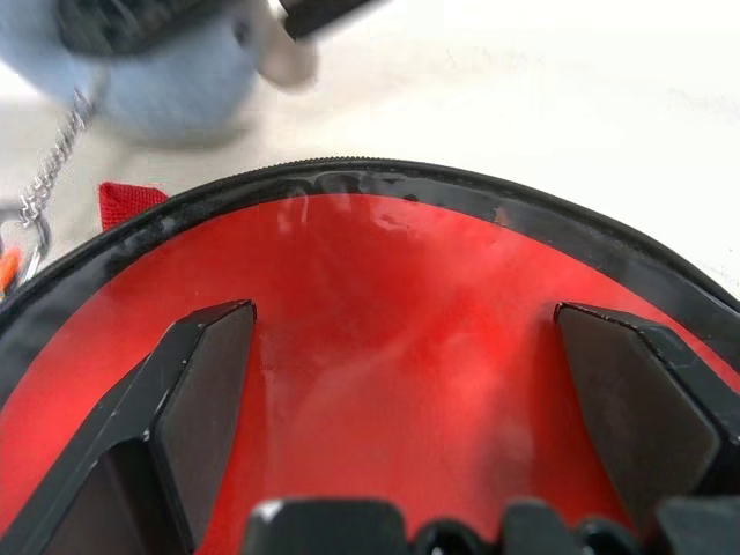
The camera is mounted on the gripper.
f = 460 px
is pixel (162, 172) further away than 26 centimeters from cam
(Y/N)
N

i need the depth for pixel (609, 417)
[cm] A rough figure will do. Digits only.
8

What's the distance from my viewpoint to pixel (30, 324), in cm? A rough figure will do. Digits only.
10

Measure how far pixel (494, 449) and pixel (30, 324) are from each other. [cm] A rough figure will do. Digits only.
11

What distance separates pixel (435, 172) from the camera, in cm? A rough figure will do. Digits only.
13

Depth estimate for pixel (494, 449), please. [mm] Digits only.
93

